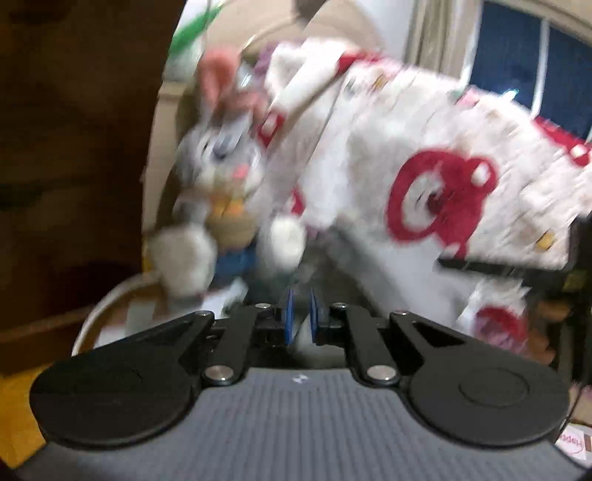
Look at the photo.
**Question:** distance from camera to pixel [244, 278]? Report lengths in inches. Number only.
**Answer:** 22.8

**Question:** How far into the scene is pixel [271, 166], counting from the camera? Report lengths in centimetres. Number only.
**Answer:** 64.9

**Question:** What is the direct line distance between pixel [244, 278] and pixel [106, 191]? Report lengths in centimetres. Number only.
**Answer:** 36.8

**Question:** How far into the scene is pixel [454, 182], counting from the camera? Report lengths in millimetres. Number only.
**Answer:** 459

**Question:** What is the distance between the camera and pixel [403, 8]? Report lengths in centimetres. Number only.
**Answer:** 155.5

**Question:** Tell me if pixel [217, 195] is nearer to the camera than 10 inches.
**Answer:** no

